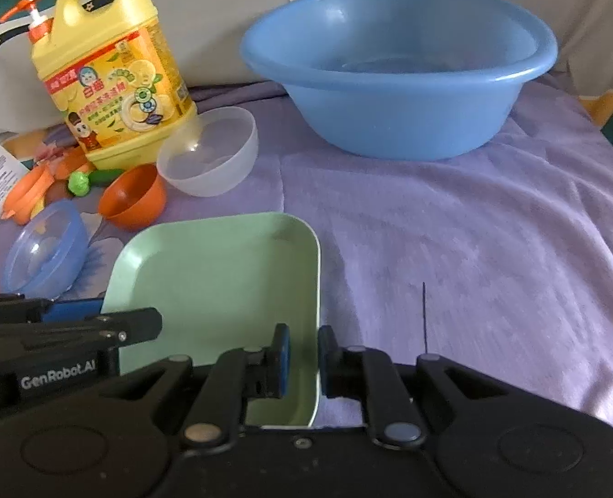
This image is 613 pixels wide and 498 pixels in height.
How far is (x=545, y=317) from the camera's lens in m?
0.156

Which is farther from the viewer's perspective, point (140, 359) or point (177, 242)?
point (177, 242)

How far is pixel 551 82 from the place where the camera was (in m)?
0.301

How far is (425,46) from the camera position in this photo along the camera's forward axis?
335mm

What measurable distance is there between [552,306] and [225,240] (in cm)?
19.9

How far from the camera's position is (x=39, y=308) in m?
0.150

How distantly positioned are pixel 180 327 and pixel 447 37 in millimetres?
390

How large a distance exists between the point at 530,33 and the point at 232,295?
31.7 centimetres

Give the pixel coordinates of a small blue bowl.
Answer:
(46, 248)

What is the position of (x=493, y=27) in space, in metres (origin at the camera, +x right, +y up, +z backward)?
(0.189, 0.224, -0.250)

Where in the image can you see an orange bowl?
(133, 195)

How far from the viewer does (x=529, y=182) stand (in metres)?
0.217

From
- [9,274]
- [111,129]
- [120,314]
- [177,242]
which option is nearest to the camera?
[120,314]

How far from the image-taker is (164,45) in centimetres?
27.3

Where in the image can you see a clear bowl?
(211, 150)

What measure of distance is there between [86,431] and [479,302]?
7.39 inches

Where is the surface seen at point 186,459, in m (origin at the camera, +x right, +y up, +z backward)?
(-0.020, -0.036, -0.047)

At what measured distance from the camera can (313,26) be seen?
0.316 meters

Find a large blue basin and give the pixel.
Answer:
(398, 67)

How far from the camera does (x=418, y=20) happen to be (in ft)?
1.030

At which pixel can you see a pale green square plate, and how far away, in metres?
[220,278], 0.187 metres

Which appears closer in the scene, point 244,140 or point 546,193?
point 546,193

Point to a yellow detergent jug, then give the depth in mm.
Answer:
(114,67), 252 mm
